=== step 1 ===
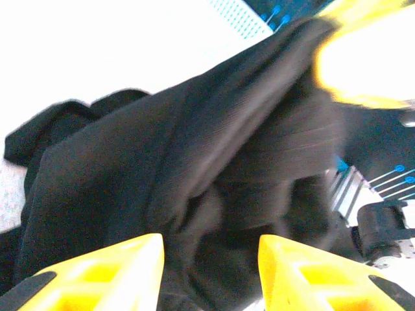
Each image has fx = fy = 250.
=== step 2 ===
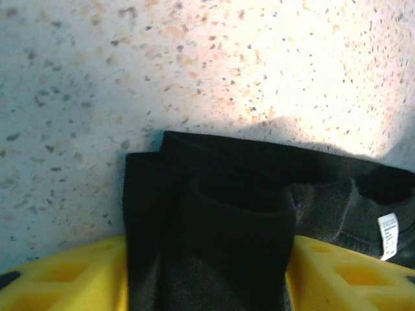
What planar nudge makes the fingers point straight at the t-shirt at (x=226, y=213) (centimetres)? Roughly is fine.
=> right: 0 and up: 2
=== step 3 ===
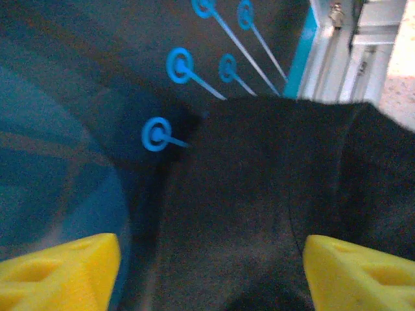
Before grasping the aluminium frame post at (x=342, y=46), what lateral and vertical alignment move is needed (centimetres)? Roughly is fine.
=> right: 12 and up: 6
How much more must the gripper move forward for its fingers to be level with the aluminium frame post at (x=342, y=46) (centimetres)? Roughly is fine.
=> 19
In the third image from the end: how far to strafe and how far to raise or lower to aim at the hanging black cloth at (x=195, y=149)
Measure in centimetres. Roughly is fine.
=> left: 1 and up: 3
